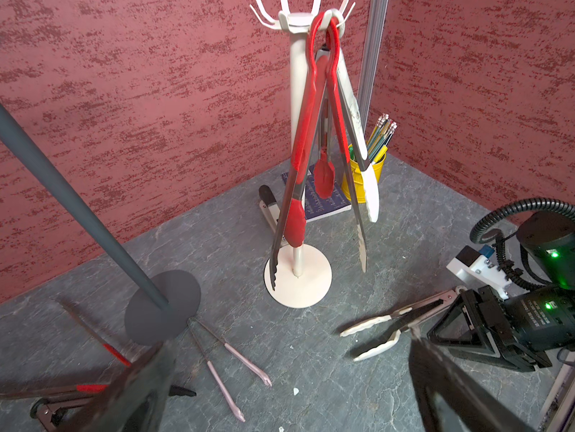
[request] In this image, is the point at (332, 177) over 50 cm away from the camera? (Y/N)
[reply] N
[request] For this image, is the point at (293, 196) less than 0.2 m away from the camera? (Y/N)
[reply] N
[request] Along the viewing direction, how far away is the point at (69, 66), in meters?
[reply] 0.379
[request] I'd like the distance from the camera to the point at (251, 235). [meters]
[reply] 0.580
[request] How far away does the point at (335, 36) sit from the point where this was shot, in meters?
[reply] 0.205
